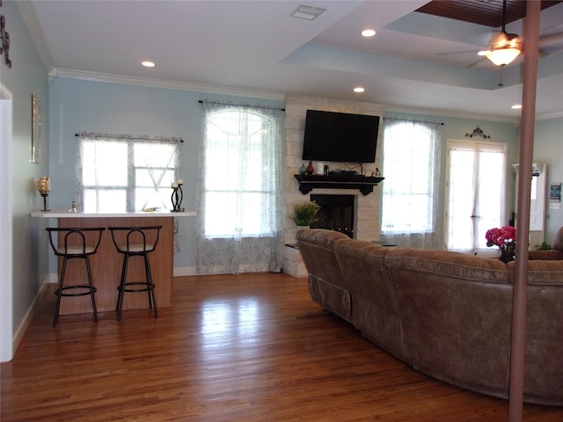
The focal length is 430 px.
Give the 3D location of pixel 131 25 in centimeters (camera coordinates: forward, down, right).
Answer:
(417, -182, -147)

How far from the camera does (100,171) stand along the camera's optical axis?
6.12 meters

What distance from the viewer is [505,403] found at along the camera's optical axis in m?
2.72

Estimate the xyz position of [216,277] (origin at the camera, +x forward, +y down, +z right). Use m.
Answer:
(6.56, 1.03, -1.00)

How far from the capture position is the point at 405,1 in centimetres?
380

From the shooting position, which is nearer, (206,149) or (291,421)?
(291,421)

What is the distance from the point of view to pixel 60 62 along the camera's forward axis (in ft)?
18.1

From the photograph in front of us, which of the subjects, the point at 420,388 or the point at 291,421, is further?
the point at 420,388

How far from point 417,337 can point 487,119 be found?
6.95 meters

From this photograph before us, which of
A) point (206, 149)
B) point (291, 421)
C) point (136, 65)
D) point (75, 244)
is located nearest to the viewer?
point (291, 421)

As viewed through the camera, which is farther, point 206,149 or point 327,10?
point 206,149

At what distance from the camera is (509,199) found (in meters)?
8.74

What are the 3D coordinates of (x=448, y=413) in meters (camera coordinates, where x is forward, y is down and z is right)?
(2.62, 1.25, 1.03)

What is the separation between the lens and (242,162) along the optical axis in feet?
22.2

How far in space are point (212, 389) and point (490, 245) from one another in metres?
3.44

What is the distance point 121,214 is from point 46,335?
4.36 ft

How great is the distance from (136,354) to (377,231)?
5.13 m

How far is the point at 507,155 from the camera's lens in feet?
28.7

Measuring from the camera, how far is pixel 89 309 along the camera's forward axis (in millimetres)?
4566

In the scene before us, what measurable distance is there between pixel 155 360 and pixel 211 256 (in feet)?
11.2

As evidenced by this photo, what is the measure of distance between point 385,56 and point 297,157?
6.89ft

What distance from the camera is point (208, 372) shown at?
10.4ft

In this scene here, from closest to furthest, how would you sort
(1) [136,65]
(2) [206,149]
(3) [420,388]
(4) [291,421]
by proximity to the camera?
(4) [291,421] < (3) [420,388] < (1) [136,65] < (2) [206,149]
